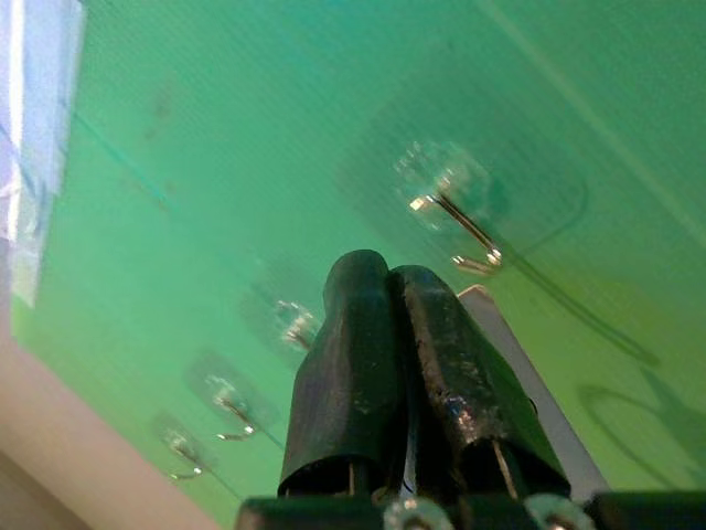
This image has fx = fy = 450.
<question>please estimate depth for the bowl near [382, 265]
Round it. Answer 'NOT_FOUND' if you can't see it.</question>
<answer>NOT_FOUND</answer>
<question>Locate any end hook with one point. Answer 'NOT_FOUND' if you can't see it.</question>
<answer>[467, 224]</answer>
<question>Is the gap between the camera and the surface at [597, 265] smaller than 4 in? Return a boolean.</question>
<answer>false</answer>
